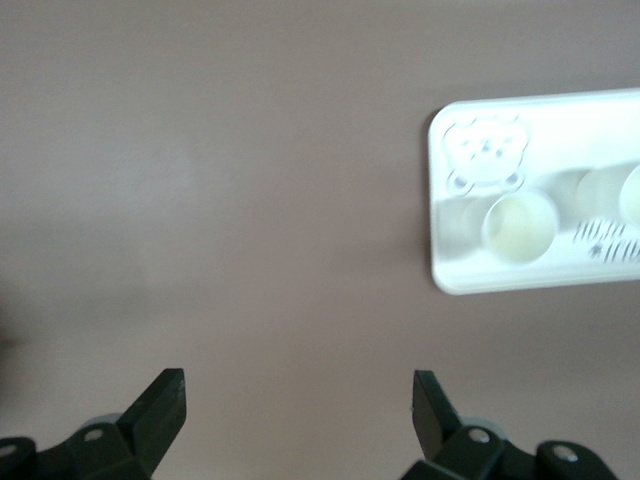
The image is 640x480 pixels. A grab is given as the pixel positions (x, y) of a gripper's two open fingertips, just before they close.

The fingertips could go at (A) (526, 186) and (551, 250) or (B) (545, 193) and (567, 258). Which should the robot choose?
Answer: A

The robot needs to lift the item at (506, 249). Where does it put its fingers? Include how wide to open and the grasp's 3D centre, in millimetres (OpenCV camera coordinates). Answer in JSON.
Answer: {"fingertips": [[521, 220], [558, 241]], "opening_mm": 54, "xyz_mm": [255, -16, 452]}

